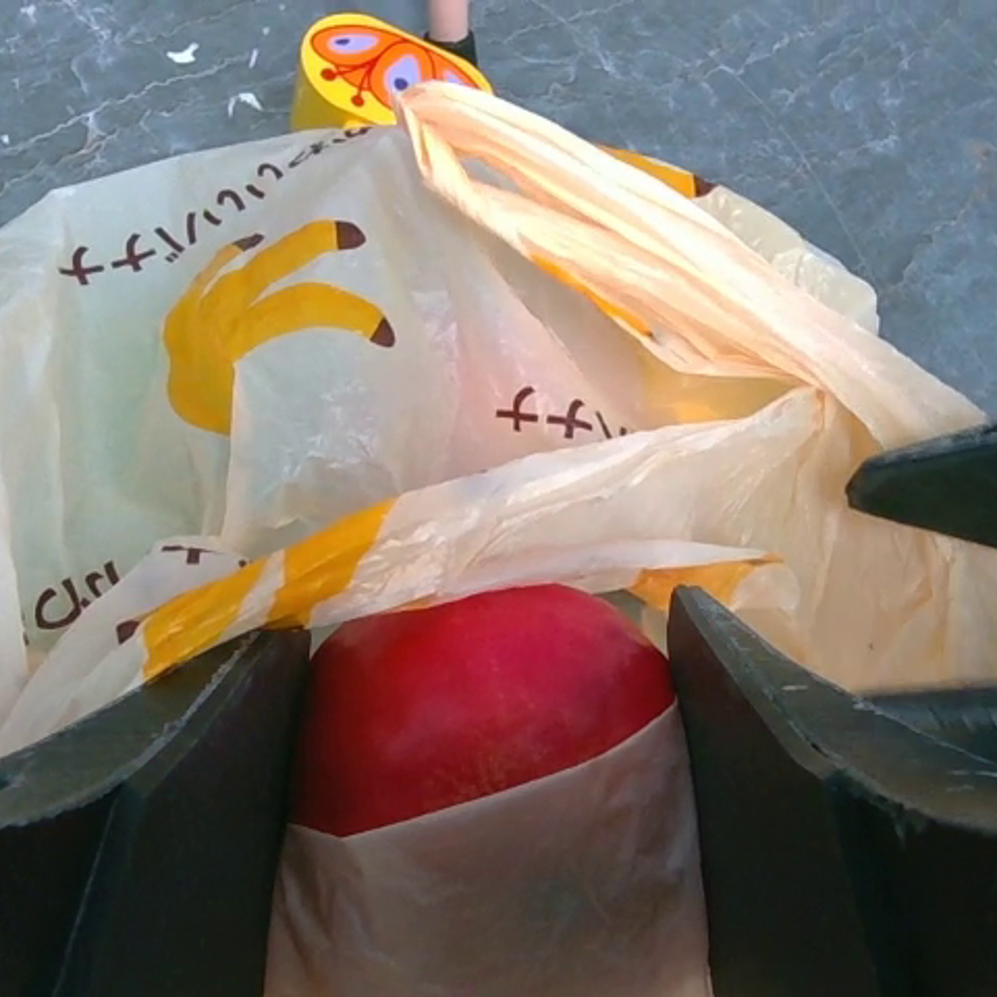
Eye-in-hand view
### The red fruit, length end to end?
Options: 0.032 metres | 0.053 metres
0.053 metres

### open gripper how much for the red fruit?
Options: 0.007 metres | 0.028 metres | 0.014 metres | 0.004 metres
0.028 metres

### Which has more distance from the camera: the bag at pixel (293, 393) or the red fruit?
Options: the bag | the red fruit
the bag

